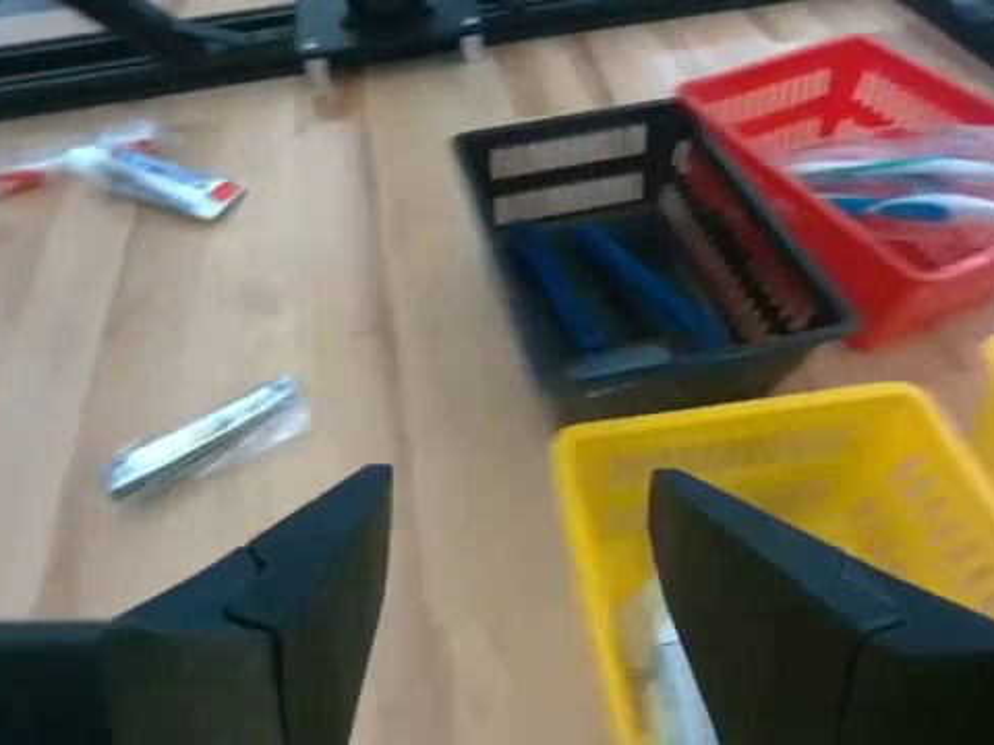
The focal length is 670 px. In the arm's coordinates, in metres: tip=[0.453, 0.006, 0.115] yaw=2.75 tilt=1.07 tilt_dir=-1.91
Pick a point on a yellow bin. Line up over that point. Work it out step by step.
Yellow bin: pixel (845, 458)
Where the gripper would land: (540, 705)
Offset right in the picture ≈ 0.102 m
Offset up in the picture ≈ 0.063 m
Picture right, in the arm's axes = (cos(yaw), sin(yaw)) = (cos(2.75), sin(2.75)) = (-0.924, 0.382)
Picture up, in the arm's axes = (-sin(yaw), cos(yaw)) = (-0.382, -0.924)
Move = offset right × picture right + offset up × picture up = 0.102 × (-0.924, 0.382) + 0.063 × (-0.382, -0.924) = (-0.118, -0.019) m
New position = tip + move = (0.453, 0.006) + (-0.118, -0.019) = (0.335, -0.013) m
Length of the move = √((-0.118)² + (-0.019)²) = 0.120 m
Lined up to begin with (within 0.02 m)? 0.120 ≥ 0.02, so no
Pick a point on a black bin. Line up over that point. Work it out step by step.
Black bin: pixel (622, 168)
Where the gripper would land: (540, 705)
Offset right in the picture ≈ 0.054 m
Offset up in the picture ≈ 0.233 m
Picture right, in the arm's axes = (cos(yaw), sin(yaw)) = (cos(2.75), sin(2.75)) = (-0.924, 0.382)
Picture up, in the arm's axes = (-sin(yaw), cos(yaw)) = (-0.382, -0.924)
Move = offset right × picture right + offset up × picture up = 0.054 × (-0.924, 0.382) + 0.233 × (-0.382, -0.924) = (-0.139, -0.195) m
New position = tip + move = (0.453, 0.006) + (-0.139, -0.195) = (0.314, -0.189) m
Length of the move = √((-0.139)² + (-0.195)²) = 0.239 m
Lined up to begin with (within 0.02 m)? 0.239 ≥ 0.02, so no
